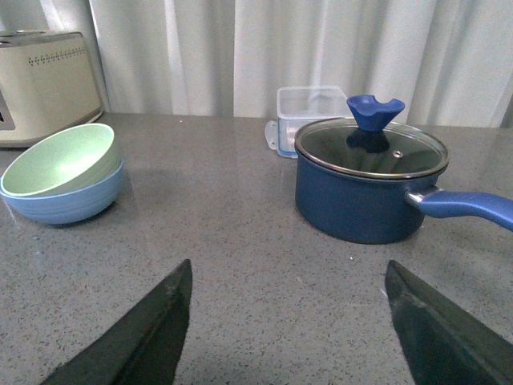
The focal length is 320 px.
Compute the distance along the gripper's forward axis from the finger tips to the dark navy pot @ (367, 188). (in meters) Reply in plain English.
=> The approach-axis offset between the TCP and the dark navy pot @ (367, 188) is 0.193 meters.
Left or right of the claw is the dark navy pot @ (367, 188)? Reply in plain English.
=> Measured against the claw, the dark navy pot @ (367, 188) lies right.
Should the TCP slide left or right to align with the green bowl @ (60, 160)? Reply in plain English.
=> Compared with the jaws, the green bowl @ (60, 160) is off to the left.
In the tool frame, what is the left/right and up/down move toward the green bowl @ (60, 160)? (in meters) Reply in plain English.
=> The alignment correction needed for the green bowl @ (60, 160) in the gripper's frame is 0.271 meters to the left and 0.100 meters down.
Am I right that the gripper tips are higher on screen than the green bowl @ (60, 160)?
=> No.
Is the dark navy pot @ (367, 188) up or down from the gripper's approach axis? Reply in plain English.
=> In gripper coordinates, pointing straight at the dark navy pot @ (367, 188) requires the gripper to move down.
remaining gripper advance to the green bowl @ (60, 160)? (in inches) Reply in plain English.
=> The forward offset of the green bowl @ (60, 160) from the gripper's fingertips along the approach axis is 12.3 inches.
